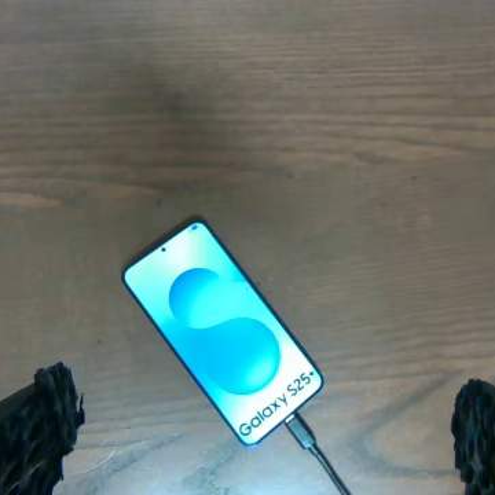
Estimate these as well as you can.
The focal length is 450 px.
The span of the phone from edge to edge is 7 centimetres.
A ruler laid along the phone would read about 16 centimetres.
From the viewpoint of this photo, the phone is 32 centimetres away.
